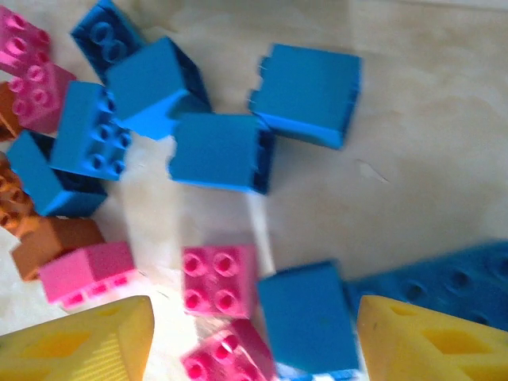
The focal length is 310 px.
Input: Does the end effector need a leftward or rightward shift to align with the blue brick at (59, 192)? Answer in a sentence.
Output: Relative to the gripper, the blue brick at (59, 192) is on the left.
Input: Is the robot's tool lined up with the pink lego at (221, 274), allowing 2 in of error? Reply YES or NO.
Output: YES.
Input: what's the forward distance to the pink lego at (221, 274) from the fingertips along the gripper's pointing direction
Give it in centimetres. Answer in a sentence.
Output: The approach-axis offset between the TCP and the pink lego at (221, 274) is 3.9 cm.
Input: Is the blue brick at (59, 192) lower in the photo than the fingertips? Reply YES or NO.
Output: NO.
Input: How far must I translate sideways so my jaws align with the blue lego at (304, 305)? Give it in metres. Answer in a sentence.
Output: With respect to the gripper tips, the lateral displacement of the blue lego at (304, 305) is 0.018 m right.
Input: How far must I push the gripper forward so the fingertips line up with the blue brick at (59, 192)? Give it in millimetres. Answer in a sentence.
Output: The forward offset of the blue brick at (59, 192) from the gripper's fingertips along the gripper's pointing direction is 76 mm.
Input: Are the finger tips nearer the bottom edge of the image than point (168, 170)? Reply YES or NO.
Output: YES.
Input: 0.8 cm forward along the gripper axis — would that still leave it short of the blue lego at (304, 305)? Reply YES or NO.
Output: YES.
